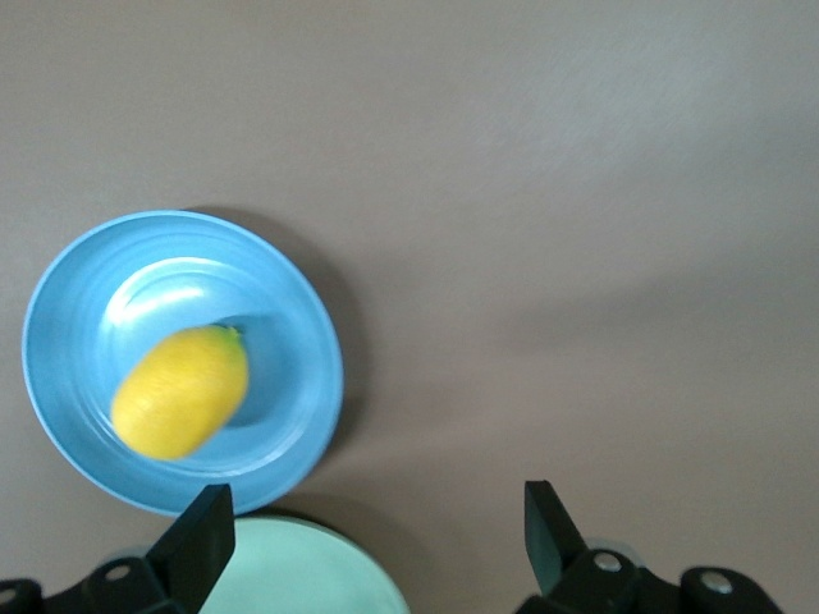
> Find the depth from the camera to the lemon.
Approximately 0.260 metres
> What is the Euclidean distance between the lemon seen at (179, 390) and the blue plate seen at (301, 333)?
Approximately 0.075 metres
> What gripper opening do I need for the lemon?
Approximately 0.056 metres
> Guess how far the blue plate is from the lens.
Approximately 0.303 metres
